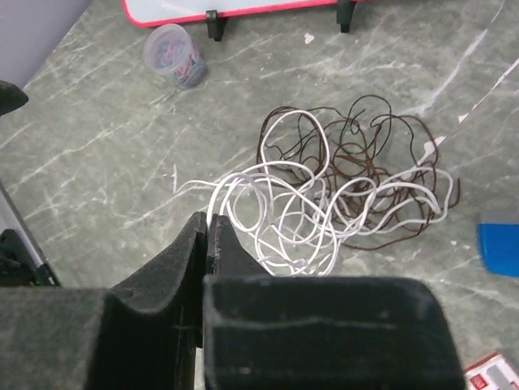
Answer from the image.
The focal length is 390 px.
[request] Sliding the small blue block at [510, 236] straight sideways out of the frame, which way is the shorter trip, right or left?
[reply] Right
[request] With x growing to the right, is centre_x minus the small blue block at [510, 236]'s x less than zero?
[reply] Yes
